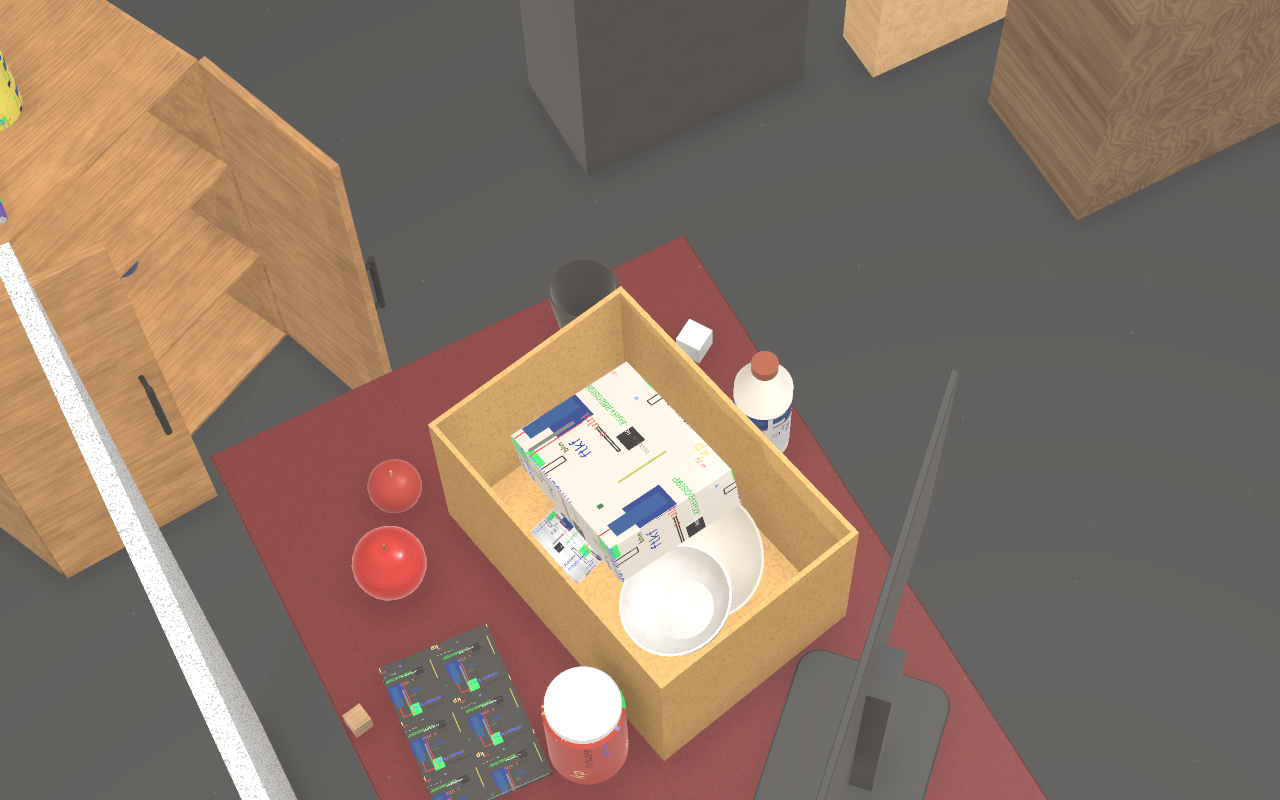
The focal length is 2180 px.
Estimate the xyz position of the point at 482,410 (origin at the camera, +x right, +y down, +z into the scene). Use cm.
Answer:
(-16.8, 1.1, 231.8)

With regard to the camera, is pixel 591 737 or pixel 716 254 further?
pixel 716 254

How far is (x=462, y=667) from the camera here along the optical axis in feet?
7.761

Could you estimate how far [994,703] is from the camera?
3.189 m

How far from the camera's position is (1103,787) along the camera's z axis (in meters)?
3.126

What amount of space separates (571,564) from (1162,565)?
1301mm

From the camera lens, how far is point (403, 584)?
2.367m

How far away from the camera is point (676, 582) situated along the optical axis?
91.11 inches

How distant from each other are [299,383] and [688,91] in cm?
79.3

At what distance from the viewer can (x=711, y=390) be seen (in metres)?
2.289

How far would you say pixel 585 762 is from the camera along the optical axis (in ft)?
7.355

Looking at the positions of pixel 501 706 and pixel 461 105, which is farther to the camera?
pixel 461 105

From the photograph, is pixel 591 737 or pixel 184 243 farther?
pixel 184 243

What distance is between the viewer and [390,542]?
7.766 feet

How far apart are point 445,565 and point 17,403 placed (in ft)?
2.551

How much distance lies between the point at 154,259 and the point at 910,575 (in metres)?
1.237

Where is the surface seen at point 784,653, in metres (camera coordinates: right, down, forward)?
(0.155, 0.272, 2.338)
